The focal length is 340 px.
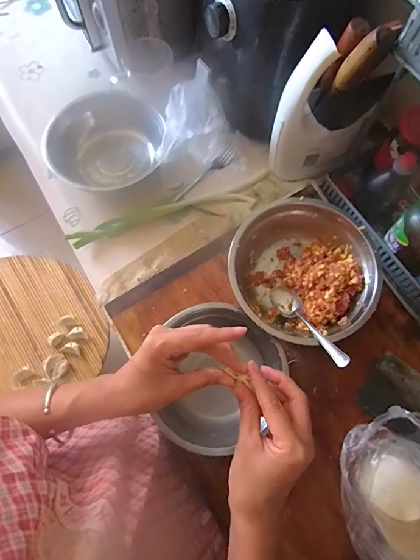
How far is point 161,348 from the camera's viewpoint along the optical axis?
30.2 cm

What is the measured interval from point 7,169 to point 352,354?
5.276 feet

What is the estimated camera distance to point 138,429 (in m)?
0.42

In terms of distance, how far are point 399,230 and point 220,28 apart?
39.0 centimetres

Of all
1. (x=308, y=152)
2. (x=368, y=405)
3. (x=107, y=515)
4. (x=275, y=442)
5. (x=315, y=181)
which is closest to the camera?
(x=107, y=515)

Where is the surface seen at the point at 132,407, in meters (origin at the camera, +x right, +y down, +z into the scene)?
(-0.071, 0.118, 0.319)

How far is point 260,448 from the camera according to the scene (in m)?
0.29

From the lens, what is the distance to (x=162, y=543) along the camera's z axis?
29.4 cm

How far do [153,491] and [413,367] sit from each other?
386mm

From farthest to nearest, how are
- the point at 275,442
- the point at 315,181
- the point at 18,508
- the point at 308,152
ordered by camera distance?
the point at 315,181 > the point at 308,152 > the point at 275,442 > the point at 18,508

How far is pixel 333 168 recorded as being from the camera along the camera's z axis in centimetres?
59.8

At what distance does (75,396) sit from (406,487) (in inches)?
15.38

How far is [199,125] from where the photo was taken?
21.85 inches

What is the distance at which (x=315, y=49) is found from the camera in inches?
16.65

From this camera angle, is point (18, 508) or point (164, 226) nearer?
point (18, 508)

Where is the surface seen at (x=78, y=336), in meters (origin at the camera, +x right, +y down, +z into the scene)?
(-0.377, 0.161, 0.999)

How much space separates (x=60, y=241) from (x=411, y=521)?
4.562 ft

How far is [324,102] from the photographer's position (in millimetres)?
476

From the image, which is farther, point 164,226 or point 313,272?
point 164,226

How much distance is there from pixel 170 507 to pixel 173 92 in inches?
22.91

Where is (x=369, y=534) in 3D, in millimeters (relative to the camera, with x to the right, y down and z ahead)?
(188, 300, 400)

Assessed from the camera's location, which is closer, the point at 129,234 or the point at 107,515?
the point at 107,515

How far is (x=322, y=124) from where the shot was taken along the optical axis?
1.658 feet
